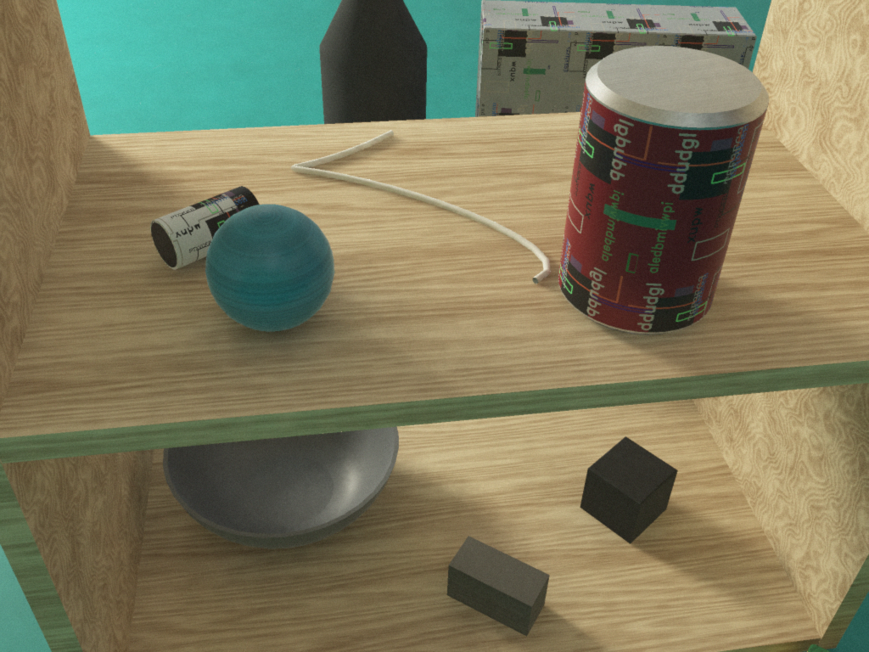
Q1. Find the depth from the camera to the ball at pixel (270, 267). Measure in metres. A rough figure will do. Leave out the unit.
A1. 0.36

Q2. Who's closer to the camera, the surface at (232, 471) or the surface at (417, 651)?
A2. surface at (417, 651)

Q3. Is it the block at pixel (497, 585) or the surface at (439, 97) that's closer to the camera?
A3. block at pixel (497, 585)

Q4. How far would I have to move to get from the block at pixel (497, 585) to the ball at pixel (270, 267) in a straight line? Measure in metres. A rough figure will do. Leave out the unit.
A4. 0.28

